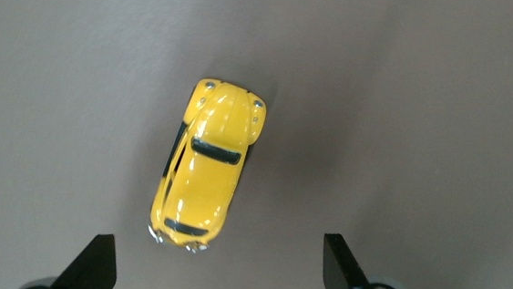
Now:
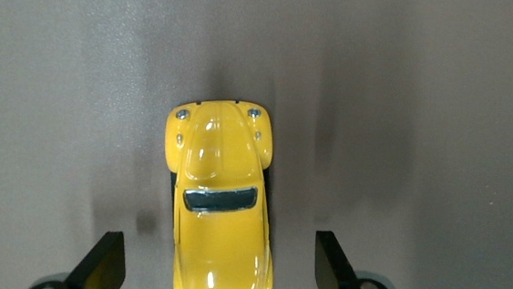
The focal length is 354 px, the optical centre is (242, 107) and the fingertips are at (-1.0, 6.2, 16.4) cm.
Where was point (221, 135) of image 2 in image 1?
[231, 110]
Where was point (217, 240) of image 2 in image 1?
[201, 177]
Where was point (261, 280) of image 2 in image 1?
[216, 221]
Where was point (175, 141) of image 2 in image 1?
[198, 102]
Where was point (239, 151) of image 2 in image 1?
[238, 126]
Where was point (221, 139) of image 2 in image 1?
[231, 112]
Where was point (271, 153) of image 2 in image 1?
[258, 135]
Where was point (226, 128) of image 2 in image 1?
[236, 106]
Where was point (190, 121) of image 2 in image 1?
[213, 92]
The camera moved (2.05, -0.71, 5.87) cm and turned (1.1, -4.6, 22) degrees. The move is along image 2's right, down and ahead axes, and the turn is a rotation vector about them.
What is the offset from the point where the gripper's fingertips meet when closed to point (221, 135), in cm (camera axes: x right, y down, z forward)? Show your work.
Same point in image 1: (231, 110)
Lens distortion: small
Corrected for the turn = (231, 110) rotated by (-1.1, 4.6, -22) degrees = (262, 115)
Disparity in x = 262 - 221 = 41 px
Pixels from centre = 262 - 242 = 20 px
Depth = (focal length * move right - pixels from centre * move ahead) / disparity = (354 * 2.05 - 20 * 5.87) / 41 = (725.7 - 117.4) / 41 = 608.3 / 41 = 14.8 cm
Right of the camera = (x - centre x) * depth / focal length = (221 - 242) * 14.8 / 354 = -0.9 cm
Down from the camera = (y - centre y) * depth / focal length = (135 - 107) * 14.8 / 354 = 1.2 cm
Offset = (right, down, depth) - fingertips = (-0.9, 1.2, 14.8) - (-1.0, 6.2, 16.4) = (0.1, -5.0, -1.6) cm
Would the fingertips close on that exact spot? no
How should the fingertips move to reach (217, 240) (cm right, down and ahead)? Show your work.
Same point in image 1: (201, 177)
Lens distortion: small
Corrected for the turn = (201, 177) rotated by (-1.1, 4.6, -22) degrees = (259, 189)
Disparity in y = 189 - 240 = -51 px
Pixels from centre = 189 - 107 = 82 px
Depth = (focal length * move down - pixels from centre * move ahead) / disparity = (354 * (-0.71) - 82 * 5.87) / (-51) = (-251.34 - 481.34) / (-51) = -732.68 / (-51) = 14.4 cm
Right of the camera = (x - centre x) * depth / focal length = (217 - 242) * 14.4 / 354 = -1.0 cm
Down from the camera = (y - centre y) * depth / focal length = (240 - 107) * 14.4 / 354 = 5.4 cm
Offset = (right, down, depth) - fingertips = (-1.0, 5.4, 14.4) - (-1.0, 6.2, 16.4) = (0.0, -0.8, -2.0) cm
Would the fingertips close on that exact spot? yes
